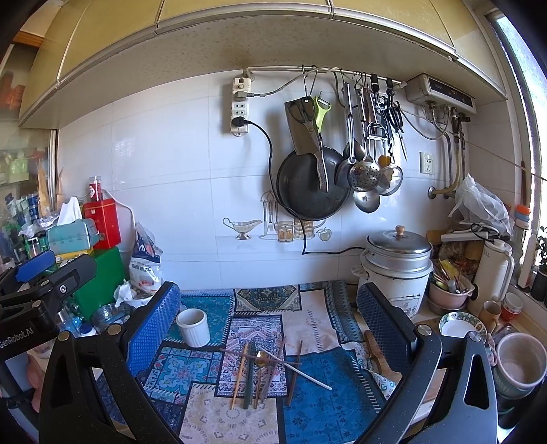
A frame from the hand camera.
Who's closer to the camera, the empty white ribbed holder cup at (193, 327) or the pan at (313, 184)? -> empty white ribbed holder cup
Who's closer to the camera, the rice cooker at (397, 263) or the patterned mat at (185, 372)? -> patterned mat
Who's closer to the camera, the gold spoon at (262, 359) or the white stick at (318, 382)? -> white stick
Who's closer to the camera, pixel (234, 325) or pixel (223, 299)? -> pixel (234, 325)
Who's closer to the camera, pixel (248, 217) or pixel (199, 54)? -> pixel (199, 54)
